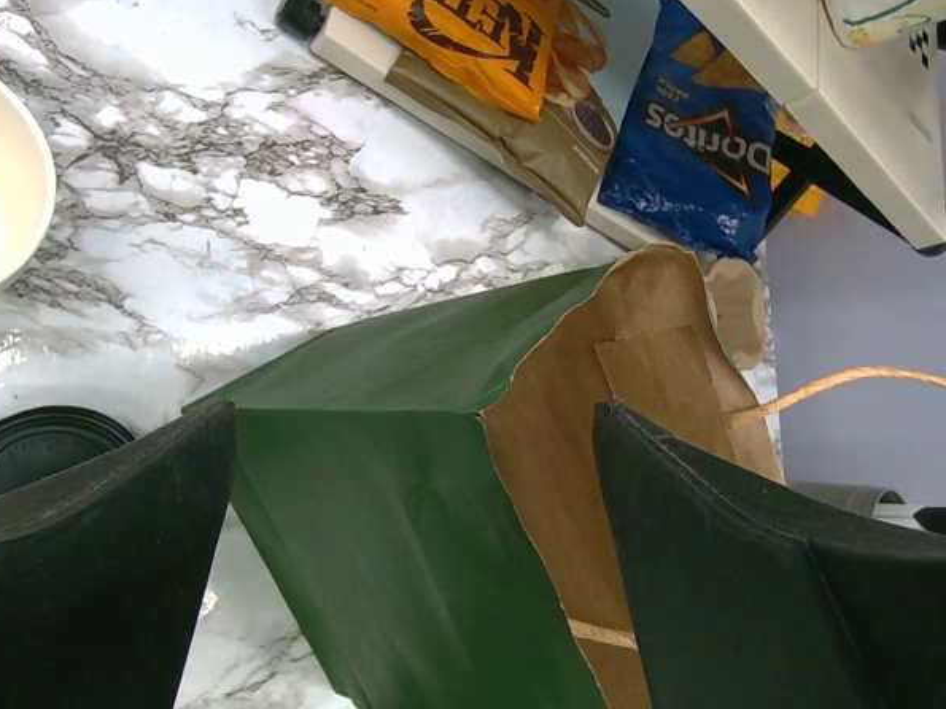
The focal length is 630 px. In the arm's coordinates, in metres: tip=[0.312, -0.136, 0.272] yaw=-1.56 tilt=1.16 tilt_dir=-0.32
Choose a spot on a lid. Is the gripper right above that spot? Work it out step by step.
Lid: at (32, 445)
Where the gripper would land: (160, 429)
Offset right in the image ≈ -0.063 m
Offset up in the image ≈ -0.008 m
Image right, in the arm's axes = (cos(yaw), sin(yaw)) = (cos(-1.56), sin(-1.56)) = (0.011, -1.000)
Image up, in the arm's axes = (-sin(yaw), cos(yaw)) = (1.000, 0.011)
Move = offset right × image right + offset up × image up = -0.063 × (0.011, -1.000) + (-0.008) × (1.000, 0.011) = (-0.009, 0.063) m
Goal = tip + move = (0.312, -0.136) + (-0.009, 0.063) = (0.303, -0.073) m
Distance to move = √((-0.009)² + 0.063²) = 0.064 m
Lined up (within 0.02 m)? 0.064 ≥ 0.02, so no
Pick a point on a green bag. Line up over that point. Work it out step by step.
Green bag: at (417, 498)
Where the gripper would land: (160, 429)
Offset right in the image ≈ 0.019 m
Offset up in the image ≈ -0.022 m
Image right, in the arm's axes = (cos(yaw), sin(yaw)) = (cos(-1.56), sin(-1.56)) = (0.011, -1.000)
Image up, in the arm's axes = (-sin(yaw), cos(yaw)) = (1.000, 0.011)
Move = offset right × image right + offset up × image up = 0.019 × (0.011, -1.000) + (-0.022) × (1.000, 0.011) = (-0.022, -0.019) m
Goal = tip + move = (0.312, -0.136) + (-0.022, -0.019) = (0.290, -0.155) m
Distance to move = √((-0.022)² + (-0.019)²) = 0.029 m
Lined up before the move (within 0.02 m)? 0.029 ≥ 0.02, so no
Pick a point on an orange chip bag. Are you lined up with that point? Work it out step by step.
Orange chip bag: at (474, 8)
Where the gripper would land: (160, 429)
Offset right in the image ≈ 0.161 m
Offset up in the image ≈ 0.286 m
Image right, in the arm's axes = (cos(yaw), sin(yaw)) = (cos(-1.56), sin(-1.56)) = (0.011, -1.000)
Image up, in the arm's axes = (-sin(yaw), cos(yaw)) = (1.000, 0.011)
Move = offset right × image right + offset up × image up = 0.161 × (0.011, -1.000) + 0.286 × (1.000, 0.011) = (0.288, -0.158) m
Goal = tip + move = (0.312, -0.136) + (0.288, -0.158) = (0.600, -0.294) m
Distance to move = √(0.288² + (-0.158)²) = 0.328 m
Lined up (within 0.02 m)? 0.328 ≥ 0.02, so no
